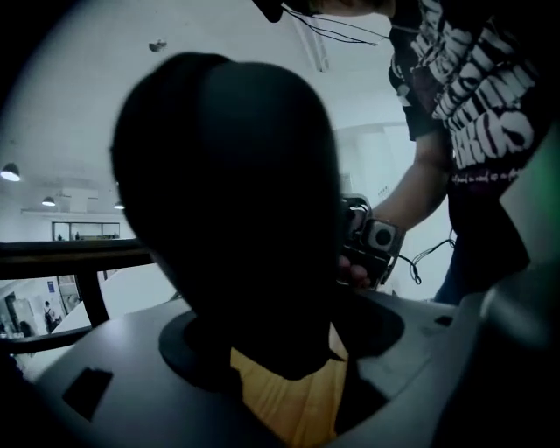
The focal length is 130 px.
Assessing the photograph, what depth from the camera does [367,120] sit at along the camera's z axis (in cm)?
161.0

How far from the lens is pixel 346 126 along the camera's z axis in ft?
5.76

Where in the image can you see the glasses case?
[228, 192]
